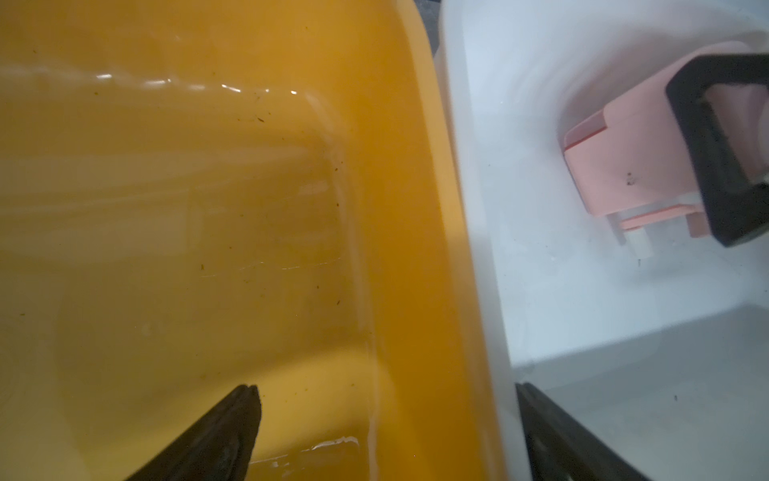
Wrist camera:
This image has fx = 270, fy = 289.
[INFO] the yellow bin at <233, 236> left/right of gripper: left
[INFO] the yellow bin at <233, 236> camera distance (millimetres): 125
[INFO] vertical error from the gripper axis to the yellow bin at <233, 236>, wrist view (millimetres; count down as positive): -34
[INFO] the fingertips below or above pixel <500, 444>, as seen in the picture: above
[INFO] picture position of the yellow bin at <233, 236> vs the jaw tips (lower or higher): higher
